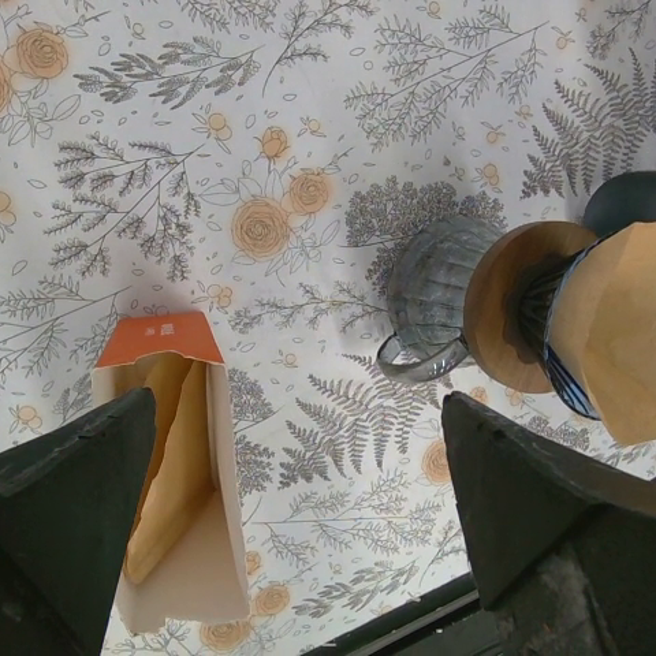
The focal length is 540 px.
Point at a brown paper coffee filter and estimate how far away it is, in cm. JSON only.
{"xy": [645, 313], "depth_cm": 27.3}
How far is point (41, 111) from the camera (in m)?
0.307
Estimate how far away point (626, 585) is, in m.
0.064
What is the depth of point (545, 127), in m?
0.401
